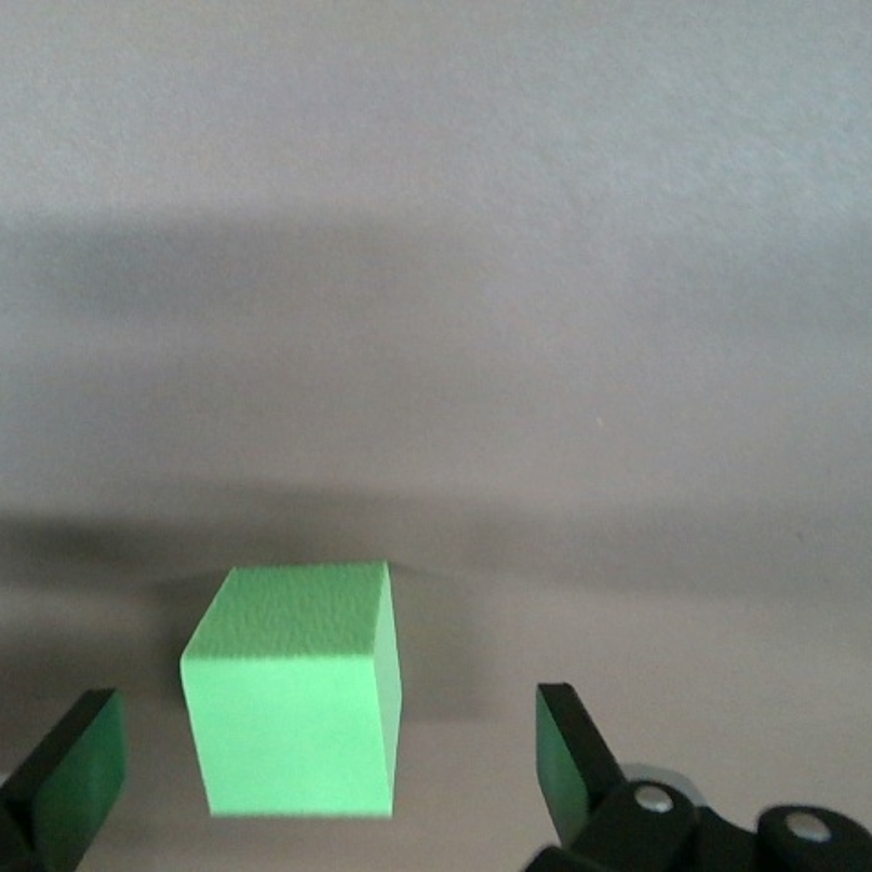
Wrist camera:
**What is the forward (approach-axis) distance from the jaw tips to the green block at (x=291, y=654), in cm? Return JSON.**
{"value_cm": 4.4}

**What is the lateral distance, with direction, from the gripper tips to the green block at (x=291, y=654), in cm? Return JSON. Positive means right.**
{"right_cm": -1.5}

